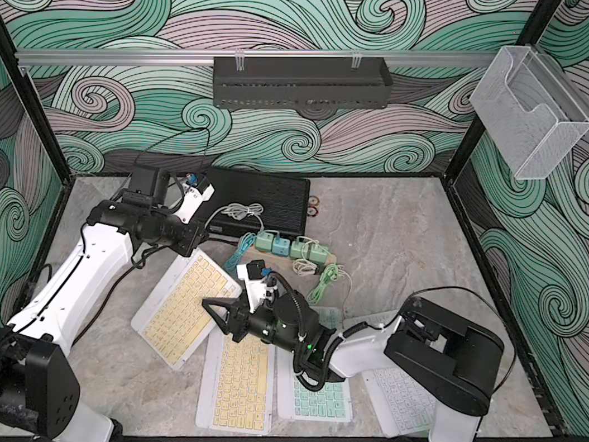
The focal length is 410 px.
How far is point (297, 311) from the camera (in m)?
0.626
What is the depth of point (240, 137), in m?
1.181
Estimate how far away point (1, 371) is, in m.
0.459
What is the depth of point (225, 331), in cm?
75.6
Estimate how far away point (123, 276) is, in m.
1.012
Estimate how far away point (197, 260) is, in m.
0.822
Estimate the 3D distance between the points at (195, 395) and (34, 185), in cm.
71.1
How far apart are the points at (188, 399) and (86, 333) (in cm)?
27.8
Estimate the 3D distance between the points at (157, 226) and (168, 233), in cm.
2.8
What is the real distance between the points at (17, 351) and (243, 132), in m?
0.846
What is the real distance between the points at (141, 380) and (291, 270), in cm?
41.3
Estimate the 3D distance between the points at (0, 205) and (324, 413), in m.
0.852
